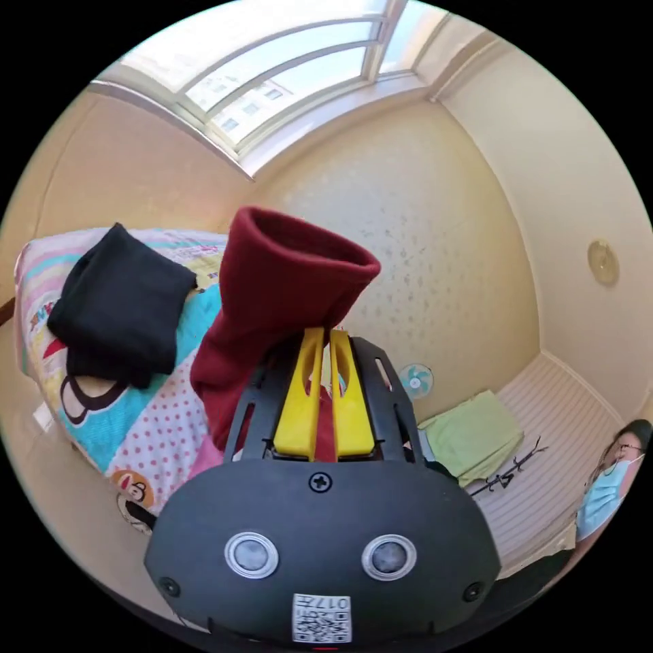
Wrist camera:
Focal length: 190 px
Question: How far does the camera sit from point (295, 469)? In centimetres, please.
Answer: 4.9cm

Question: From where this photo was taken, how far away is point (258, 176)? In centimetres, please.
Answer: 120.5cm

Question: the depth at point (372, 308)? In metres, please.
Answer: 1.928m

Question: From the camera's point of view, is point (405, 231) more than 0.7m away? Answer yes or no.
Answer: yes

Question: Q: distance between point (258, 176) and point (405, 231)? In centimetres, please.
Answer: 141.0cm

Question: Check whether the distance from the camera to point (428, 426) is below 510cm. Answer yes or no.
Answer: yes

